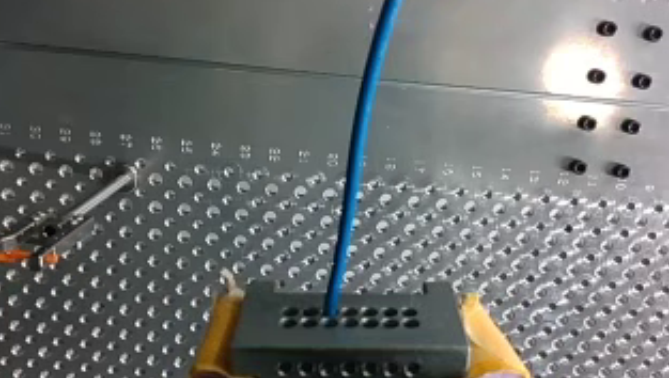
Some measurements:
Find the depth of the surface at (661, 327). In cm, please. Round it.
47

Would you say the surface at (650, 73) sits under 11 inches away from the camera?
No

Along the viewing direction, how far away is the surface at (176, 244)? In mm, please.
456

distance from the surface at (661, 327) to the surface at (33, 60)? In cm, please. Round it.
48

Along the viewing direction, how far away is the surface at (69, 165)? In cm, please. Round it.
44

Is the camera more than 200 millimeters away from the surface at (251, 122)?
Yes

